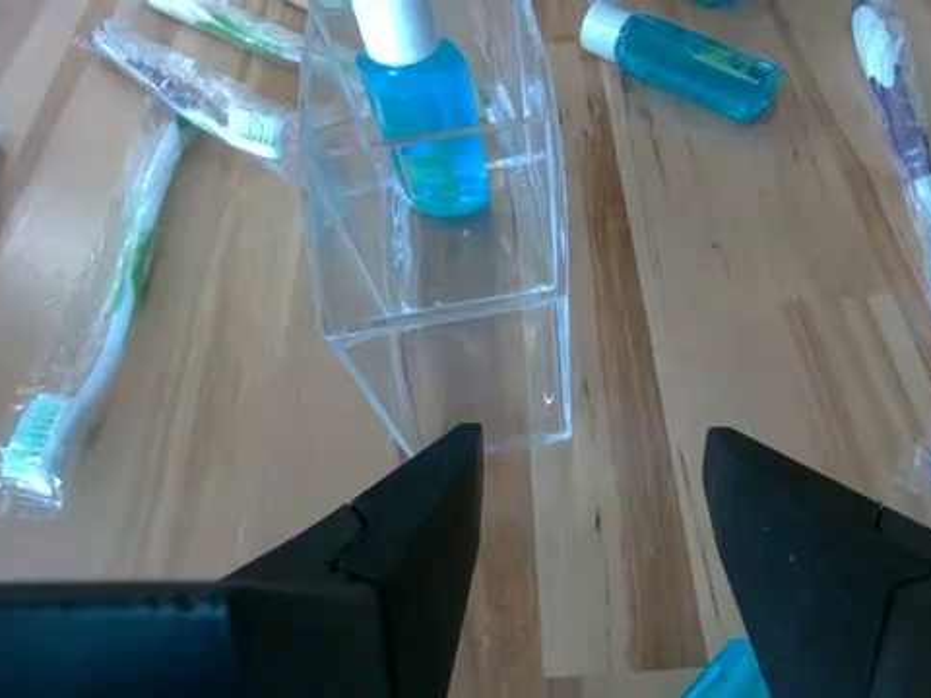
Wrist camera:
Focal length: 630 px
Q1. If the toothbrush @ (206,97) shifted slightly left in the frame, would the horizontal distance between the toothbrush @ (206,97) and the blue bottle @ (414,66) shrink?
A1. no

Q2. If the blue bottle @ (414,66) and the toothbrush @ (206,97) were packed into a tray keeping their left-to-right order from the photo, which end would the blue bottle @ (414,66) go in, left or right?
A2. right

